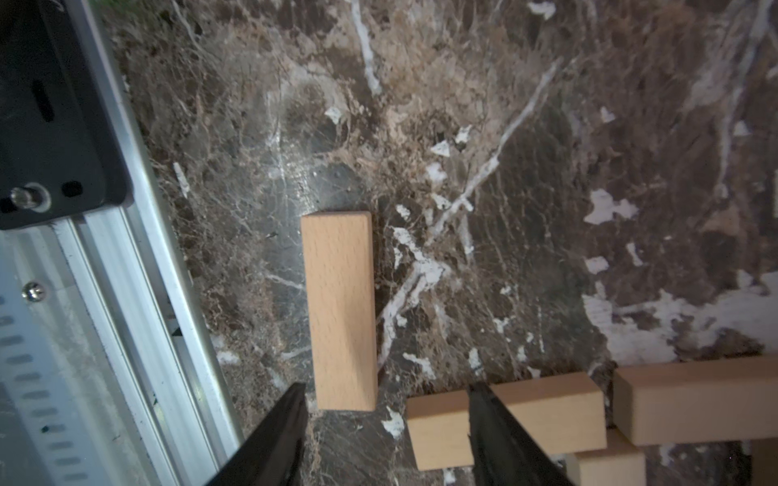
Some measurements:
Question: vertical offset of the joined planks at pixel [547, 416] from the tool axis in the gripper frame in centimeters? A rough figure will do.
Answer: Roughly 4 centimetres down.

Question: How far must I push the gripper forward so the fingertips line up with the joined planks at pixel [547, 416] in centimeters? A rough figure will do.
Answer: 2 centimetres.

